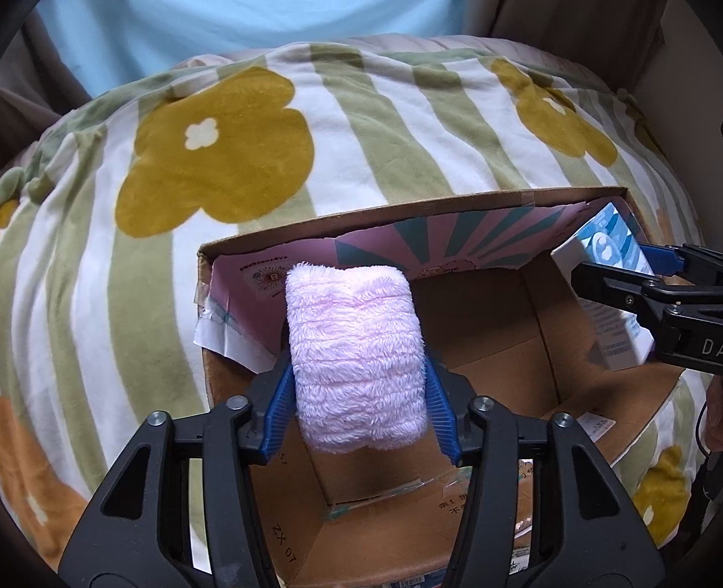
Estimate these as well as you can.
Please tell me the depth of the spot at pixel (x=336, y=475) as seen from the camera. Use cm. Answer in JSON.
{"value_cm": 17.5}
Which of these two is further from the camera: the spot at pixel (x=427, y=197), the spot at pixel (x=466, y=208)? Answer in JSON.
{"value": "spot at pixel (x=427, y=197)"}
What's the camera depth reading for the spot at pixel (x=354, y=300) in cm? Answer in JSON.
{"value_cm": 10.5}
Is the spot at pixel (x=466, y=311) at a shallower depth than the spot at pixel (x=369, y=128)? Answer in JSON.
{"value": true}
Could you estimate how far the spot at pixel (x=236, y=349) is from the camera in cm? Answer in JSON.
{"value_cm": 12.5}
